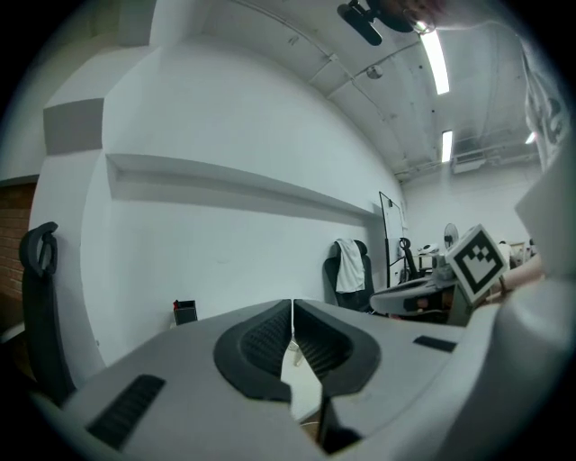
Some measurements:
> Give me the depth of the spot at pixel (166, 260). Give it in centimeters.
~49.4 centimeters
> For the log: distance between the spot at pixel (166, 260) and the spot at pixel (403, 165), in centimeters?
~498.4 centimeters
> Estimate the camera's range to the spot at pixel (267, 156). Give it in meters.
~0.715 meters
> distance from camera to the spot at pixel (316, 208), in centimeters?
~113.7 centimeters
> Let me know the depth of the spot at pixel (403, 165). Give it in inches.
~116.9 inches
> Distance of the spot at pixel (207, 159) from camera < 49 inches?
yes
